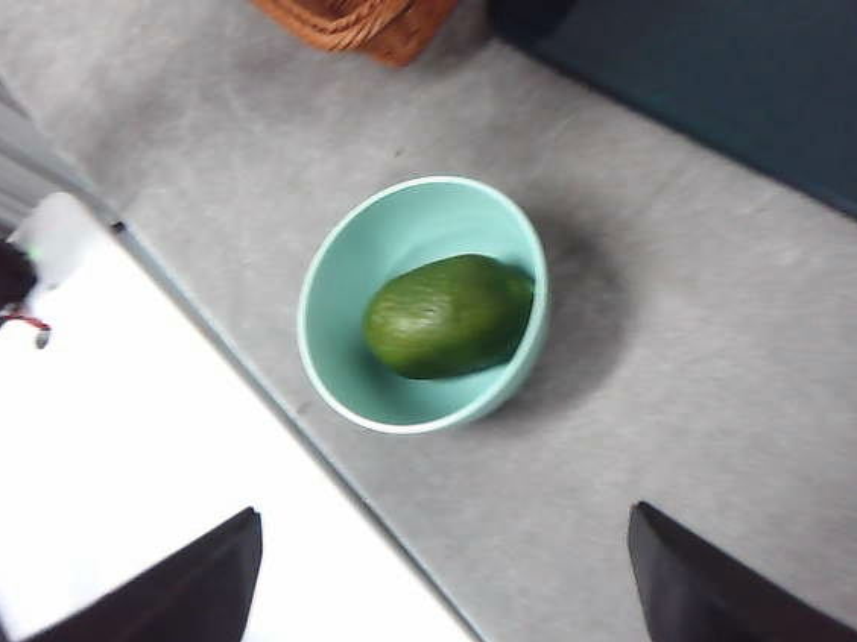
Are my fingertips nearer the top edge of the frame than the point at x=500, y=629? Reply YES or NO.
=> YES.
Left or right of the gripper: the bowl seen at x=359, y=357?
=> It's left for the bowl.
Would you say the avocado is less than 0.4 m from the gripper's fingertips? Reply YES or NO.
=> YES.
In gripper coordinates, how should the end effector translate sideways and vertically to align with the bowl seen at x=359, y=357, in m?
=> Move the gripper 0.044 m to the left and 0.050 m down.
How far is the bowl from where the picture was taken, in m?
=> Depth: 0.344 m.
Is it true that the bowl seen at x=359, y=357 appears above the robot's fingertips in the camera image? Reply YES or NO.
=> YES.
